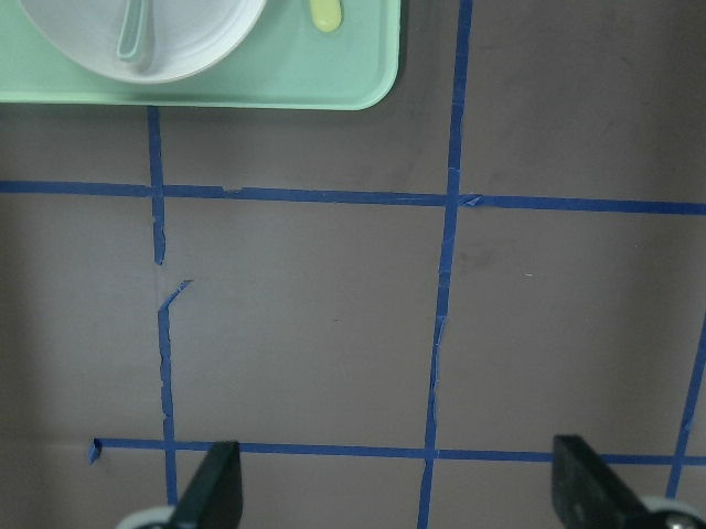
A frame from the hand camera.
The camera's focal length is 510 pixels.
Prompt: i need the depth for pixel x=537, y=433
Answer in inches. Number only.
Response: 18.8

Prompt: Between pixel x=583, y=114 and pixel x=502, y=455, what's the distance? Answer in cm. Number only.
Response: 31.3

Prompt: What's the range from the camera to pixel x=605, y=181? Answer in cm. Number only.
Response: 42.1

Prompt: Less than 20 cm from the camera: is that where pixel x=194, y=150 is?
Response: no

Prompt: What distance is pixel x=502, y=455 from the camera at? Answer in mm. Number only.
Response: 483

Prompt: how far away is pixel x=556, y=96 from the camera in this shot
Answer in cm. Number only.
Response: 40.5

